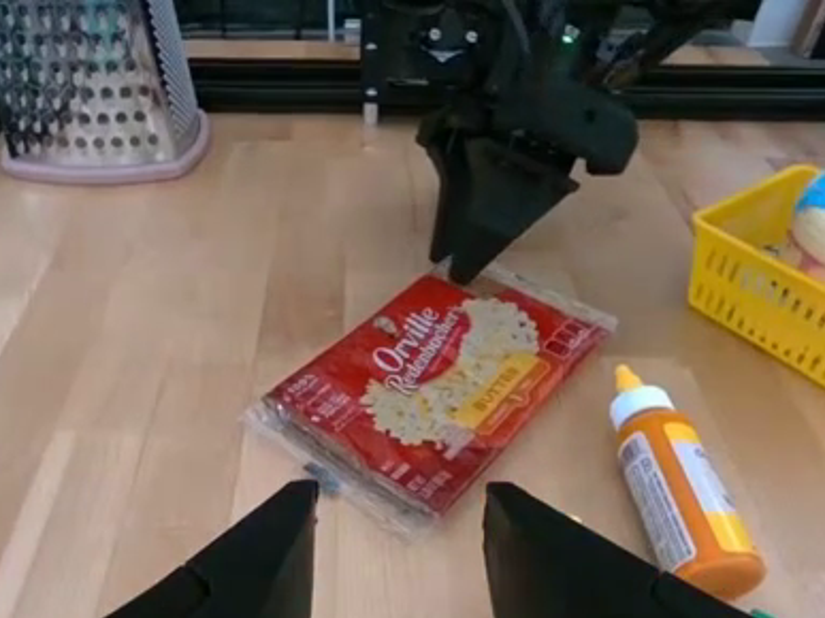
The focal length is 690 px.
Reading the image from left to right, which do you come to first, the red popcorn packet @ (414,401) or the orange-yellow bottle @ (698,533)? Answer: The red popcorn packet.
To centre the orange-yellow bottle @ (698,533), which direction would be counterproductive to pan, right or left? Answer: Left.
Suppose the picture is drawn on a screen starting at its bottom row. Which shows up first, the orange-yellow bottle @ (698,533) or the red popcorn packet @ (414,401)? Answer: The orange-yellow bottle.
